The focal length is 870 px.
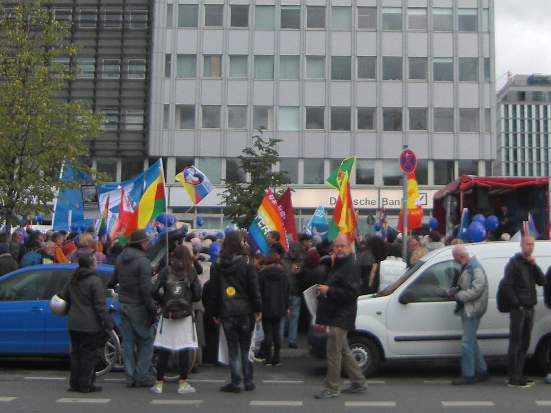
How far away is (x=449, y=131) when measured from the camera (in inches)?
1757

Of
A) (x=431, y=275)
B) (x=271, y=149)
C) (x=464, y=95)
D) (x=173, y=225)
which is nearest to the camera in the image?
(x=431, y=275)

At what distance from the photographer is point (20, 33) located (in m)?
21.1

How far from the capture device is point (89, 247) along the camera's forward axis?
40.7 ft

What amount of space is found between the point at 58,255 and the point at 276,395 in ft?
20.0

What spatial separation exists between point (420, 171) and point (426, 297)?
35042mm

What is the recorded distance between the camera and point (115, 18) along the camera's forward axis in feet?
150

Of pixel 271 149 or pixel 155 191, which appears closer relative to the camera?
pixel 155 191

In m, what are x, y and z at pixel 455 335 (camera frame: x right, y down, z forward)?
(2.12, 1.53, 10.20)

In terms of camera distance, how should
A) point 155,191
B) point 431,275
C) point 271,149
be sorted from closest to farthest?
point 431,275 < point 155,191 < point 271,149

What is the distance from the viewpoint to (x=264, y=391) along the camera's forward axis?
31.6 ft

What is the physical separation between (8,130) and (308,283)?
10370 mm

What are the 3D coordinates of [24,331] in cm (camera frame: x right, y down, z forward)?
(-303, 151, 1095)

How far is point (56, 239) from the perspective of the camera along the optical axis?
15046mm

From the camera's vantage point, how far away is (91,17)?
45.5 meters

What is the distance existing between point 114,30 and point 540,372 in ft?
126

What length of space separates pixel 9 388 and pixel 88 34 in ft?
124

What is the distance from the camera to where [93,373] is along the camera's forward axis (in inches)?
374

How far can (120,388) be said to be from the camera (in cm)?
987

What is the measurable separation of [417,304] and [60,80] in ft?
44.8

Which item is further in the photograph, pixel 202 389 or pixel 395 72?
pixel 395 72

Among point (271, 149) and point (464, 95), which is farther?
point (464, 95)

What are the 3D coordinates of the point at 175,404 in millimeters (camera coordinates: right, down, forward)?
(-981, 1968, 8831)
